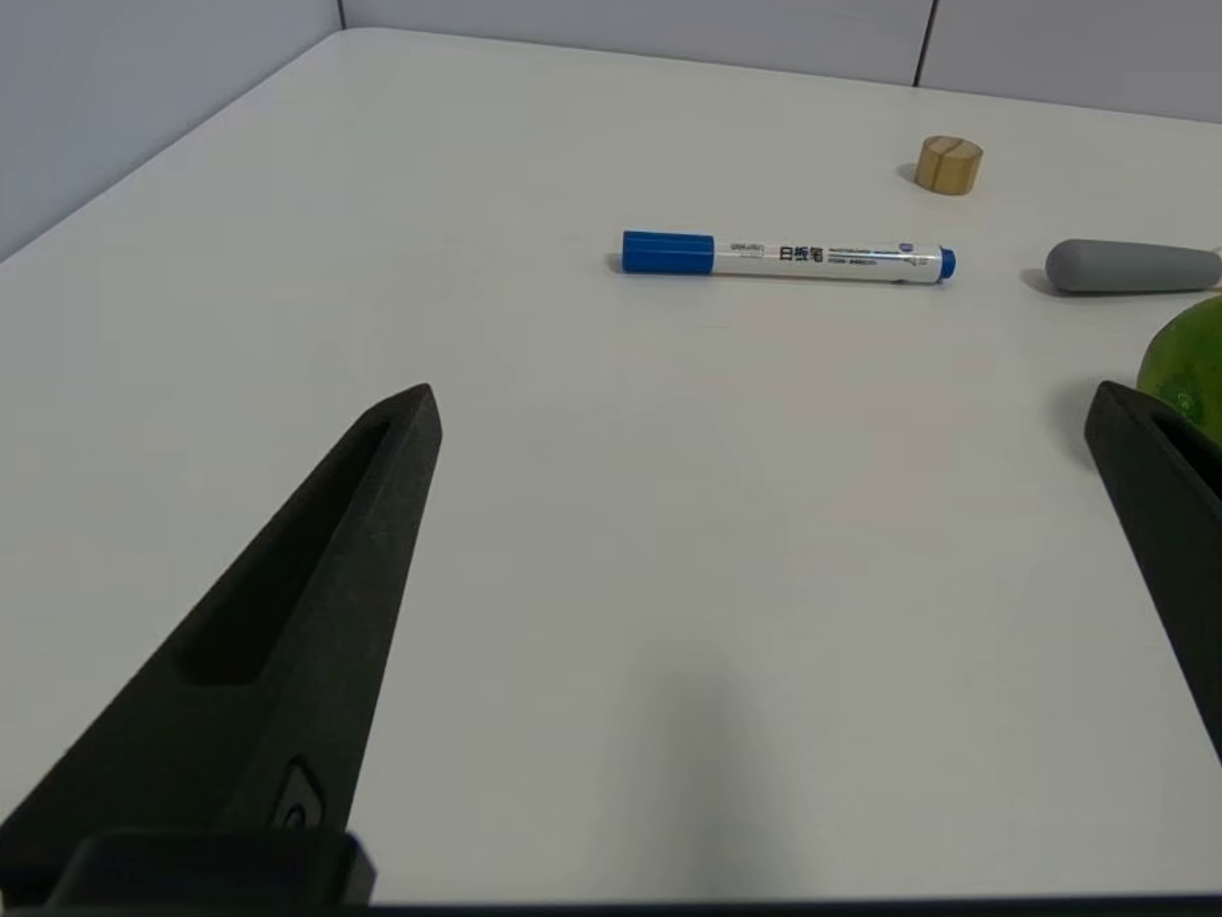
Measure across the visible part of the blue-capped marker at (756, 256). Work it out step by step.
Actual size ≈ 14.3 cm
Opposite edges: (622, 251), (954, 264)
Size in the image = sqrt((954 - 622)^2 + (264 - 251)^2) = 332 px
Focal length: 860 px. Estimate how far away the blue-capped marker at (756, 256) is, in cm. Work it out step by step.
Distance = focal length * actual size / size in the image = 860 * 14.3 / 332 = 37.0 cm
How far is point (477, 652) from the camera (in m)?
0.22
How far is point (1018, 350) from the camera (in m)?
0.34
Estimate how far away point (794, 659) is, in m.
0.22
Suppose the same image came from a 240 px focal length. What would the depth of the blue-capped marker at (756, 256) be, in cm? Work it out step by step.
Distance = focal length * actual size / size in the image = 240 * 14.3 / 332 = 10.3 cm
